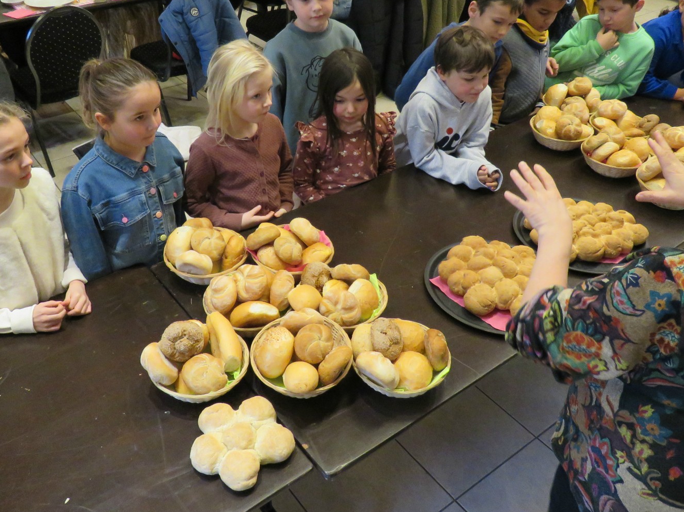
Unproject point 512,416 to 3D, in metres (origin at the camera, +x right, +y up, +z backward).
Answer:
(0.60, -0.57, -2.20)

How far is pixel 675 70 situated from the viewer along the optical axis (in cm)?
267

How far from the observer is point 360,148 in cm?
206

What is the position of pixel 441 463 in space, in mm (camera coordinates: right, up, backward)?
(321, -679, -2030)

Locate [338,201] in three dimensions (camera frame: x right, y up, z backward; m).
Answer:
(-0.01, 0.17, -1.81)

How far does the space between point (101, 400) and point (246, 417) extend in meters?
0.31

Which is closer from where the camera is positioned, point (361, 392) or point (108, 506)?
point (108, 506)

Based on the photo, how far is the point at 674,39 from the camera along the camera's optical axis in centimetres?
260

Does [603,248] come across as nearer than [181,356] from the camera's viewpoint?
No

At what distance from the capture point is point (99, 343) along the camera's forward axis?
4.32ft

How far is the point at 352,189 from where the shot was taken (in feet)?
6.14

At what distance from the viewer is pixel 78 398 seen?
1.19 meters

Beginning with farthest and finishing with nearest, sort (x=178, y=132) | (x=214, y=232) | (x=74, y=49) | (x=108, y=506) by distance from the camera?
(x=74, y=49) → (x=178, y=132) → (x=214, y=232) → (x=108, y=506)

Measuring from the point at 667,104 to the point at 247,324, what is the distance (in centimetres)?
213

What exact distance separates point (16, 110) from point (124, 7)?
8.62 ft

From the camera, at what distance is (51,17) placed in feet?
9.41

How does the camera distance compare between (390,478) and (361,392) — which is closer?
(361,392)

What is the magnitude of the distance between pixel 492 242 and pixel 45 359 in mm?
1091

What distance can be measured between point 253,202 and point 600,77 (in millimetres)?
1616

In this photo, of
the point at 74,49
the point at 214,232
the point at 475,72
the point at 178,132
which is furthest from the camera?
the point at 74,49

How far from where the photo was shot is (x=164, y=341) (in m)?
1.20

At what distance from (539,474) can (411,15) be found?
2878 mm

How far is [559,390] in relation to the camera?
90.7 inches
